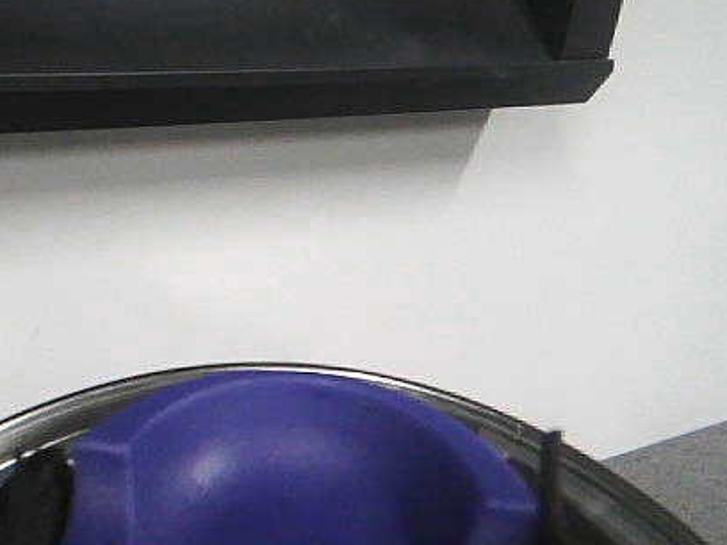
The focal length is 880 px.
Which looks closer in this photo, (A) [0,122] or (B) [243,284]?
(A) [0,122]

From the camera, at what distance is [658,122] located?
579mm

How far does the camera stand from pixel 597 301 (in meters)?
0.618

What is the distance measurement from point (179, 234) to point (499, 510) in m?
0.340

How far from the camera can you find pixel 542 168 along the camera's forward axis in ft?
1.775

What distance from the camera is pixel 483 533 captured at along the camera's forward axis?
10.2cm

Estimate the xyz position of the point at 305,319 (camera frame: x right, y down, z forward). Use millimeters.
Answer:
(-32, 26, 483)

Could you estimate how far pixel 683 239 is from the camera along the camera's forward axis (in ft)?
2.103

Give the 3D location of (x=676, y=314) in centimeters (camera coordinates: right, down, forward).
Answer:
(22.7, 3.1, 67.2)

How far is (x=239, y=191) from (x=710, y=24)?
323 mm

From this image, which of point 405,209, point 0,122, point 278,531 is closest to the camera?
point 278,531

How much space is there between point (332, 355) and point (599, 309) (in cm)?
21.7

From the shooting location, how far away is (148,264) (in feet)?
1.370

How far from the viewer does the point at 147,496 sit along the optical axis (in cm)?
10.1

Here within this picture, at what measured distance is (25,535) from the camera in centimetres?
9.0

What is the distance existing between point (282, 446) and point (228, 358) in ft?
1.168

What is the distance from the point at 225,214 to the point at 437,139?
0.131 meters

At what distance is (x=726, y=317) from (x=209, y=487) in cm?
67.3

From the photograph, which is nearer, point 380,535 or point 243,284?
point 380,535

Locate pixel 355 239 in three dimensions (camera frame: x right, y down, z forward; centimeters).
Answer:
(-0.5, -1.8, 48.4)

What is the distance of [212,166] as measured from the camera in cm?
42.1

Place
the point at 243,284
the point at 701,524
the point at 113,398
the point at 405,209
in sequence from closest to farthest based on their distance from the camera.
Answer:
1. the point at 113,398
2. the point at 243,284
3. the point at 405,209
4. the point at 701,524

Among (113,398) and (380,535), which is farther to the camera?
(113,398)
